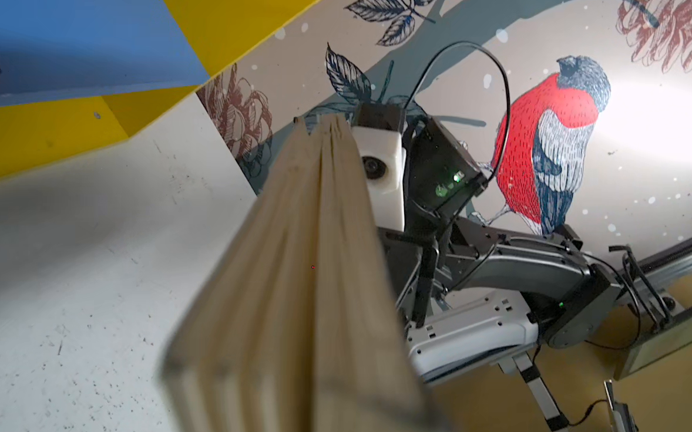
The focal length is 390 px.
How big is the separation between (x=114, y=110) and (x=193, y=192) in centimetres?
15.7

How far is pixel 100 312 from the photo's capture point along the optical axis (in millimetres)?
359

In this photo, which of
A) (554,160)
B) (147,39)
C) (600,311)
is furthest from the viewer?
(554,160)

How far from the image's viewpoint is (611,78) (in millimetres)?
714

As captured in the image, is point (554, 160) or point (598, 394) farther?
point (598, 394)

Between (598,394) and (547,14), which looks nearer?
(547,14)

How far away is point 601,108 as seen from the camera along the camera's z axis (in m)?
0.732

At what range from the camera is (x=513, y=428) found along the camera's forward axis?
1003 mm

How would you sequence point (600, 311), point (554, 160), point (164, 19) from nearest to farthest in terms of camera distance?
point (164, 19) < point (600, 311) < point (554, 160)

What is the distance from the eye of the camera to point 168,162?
555 mm

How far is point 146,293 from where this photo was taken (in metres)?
0.417

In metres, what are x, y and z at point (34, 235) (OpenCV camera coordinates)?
(-0.271, 0.015, 0.328)

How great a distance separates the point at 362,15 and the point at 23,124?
573mm

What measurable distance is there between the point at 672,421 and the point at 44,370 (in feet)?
3.944

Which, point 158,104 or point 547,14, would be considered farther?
point 547,14

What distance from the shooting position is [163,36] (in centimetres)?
39.2

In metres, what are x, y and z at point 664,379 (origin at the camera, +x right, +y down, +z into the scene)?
(0.688, 0.325, 0.958)

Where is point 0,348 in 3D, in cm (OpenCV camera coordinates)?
(-24.7, 8.7, 27.5)

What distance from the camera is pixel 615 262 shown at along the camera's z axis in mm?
824

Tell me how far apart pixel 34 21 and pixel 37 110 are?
6.81 inches

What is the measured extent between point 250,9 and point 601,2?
0.610m

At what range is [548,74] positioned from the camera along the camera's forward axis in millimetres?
720

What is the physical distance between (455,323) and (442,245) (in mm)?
198
